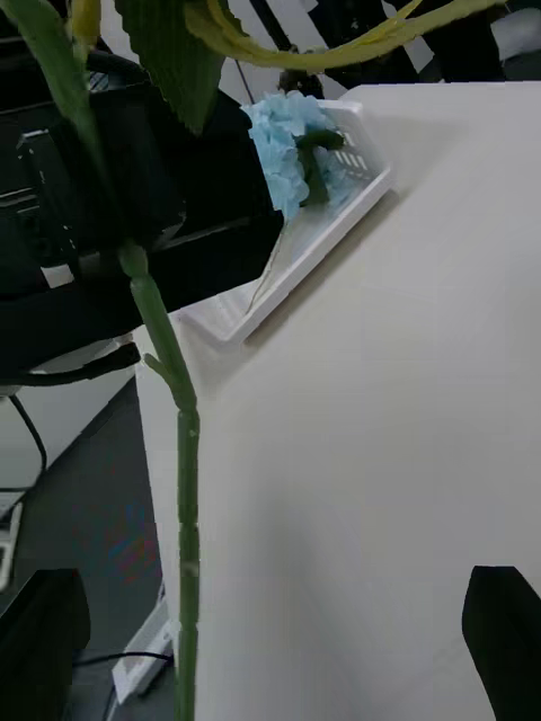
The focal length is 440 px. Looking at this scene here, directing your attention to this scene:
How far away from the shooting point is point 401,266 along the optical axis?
0.518m

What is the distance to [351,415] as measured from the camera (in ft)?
1.480

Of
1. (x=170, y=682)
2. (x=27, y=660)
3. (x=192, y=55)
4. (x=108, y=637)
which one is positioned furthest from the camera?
(x=108, y=637)

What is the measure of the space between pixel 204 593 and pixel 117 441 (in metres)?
2.097

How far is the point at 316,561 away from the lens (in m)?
0.389

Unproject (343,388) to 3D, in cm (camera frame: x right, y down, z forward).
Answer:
(8.5, 2.8, 47.9)

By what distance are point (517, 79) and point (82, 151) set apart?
227.8cm

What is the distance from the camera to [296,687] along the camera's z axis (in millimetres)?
342

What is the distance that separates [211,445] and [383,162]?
1.426ft

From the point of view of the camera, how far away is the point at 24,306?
125 mm

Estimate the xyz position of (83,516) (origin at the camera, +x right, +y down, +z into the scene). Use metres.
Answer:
(-0.910, 0.780, 2.220)

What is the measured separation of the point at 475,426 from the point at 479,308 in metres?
0.121

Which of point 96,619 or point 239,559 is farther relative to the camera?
point 96,619

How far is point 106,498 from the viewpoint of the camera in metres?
2.172

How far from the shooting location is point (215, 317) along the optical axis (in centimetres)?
74.4

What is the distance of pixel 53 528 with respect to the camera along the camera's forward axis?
2.383 meters

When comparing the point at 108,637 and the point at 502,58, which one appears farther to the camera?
the point at 502,58

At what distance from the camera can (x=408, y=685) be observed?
29.3cm

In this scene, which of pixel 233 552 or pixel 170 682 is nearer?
pixel 233 552

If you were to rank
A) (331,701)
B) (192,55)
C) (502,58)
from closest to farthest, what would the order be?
(192,55) → (331,701) → (502,58)

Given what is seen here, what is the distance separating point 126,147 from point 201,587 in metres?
0.468

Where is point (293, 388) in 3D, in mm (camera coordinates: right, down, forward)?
(35, 31, 533)

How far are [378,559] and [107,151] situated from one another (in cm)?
35.1
